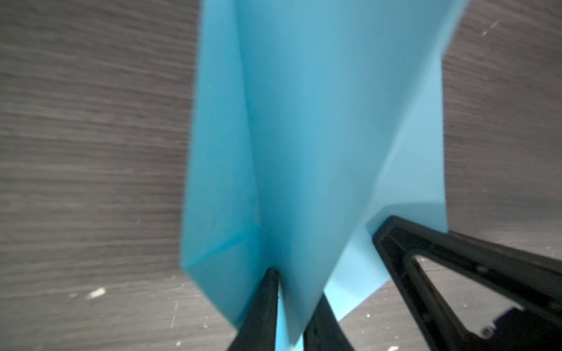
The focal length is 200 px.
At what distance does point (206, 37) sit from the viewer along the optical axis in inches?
2.65

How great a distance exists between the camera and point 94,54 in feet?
0.204

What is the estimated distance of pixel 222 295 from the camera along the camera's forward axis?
0.321 feet

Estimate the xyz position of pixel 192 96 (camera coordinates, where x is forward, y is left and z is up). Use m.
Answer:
(0.072, 0.035, 0.024)

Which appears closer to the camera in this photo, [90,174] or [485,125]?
[90,174]

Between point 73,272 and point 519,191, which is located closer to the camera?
point 73,272

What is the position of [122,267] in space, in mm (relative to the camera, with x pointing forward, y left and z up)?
(85, 71, -40)

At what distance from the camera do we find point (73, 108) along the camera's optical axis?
0.065 metres

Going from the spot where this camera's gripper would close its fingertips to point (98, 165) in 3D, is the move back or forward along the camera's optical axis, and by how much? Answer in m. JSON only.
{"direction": "back", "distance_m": 0.023}

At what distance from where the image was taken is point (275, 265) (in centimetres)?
8.9

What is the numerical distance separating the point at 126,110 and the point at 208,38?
0.037 metres

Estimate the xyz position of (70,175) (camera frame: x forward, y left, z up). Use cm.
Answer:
(7.0, 7.8, -0.3)

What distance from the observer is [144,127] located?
0.071m

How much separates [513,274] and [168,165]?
0.123m

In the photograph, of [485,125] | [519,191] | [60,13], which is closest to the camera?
[60,13]

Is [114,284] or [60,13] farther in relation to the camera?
[114,284]

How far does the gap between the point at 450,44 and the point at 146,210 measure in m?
0.148

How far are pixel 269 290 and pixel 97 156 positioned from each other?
0.078 meters

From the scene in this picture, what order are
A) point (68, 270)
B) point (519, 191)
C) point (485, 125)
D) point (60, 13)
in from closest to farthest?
point (60, 13)
point (68, 270)
point (485, 125)
point (519, 191)

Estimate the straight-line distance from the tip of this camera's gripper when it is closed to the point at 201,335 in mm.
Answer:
57

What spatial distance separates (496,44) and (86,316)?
0.224m

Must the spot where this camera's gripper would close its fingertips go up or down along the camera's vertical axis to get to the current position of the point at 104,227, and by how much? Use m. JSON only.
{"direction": "up", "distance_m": 0.029}

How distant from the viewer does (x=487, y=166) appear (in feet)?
0.381

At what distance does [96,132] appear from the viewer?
68mm

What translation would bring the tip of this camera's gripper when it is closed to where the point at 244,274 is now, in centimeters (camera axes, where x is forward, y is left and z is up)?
(0.0, 2.0, 0.3)

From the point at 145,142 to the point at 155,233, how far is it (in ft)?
0.121

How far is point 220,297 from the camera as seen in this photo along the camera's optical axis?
9.8 cm
